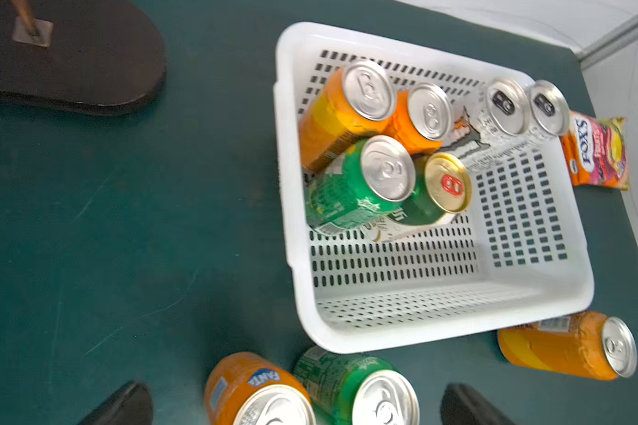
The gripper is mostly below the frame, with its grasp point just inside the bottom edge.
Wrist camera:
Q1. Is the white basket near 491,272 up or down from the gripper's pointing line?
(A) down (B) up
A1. A

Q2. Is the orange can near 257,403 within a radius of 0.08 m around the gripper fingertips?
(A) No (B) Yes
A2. A

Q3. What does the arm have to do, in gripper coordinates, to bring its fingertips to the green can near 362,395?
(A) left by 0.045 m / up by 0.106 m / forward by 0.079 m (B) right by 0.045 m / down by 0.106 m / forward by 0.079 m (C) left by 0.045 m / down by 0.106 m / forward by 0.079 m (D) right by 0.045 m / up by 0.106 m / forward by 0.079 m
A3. B

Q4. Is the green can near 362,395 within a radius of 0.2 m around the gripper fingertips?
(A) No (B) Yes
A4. B

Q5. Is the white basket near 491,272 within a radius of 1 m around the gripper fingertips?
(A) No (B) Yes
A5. B

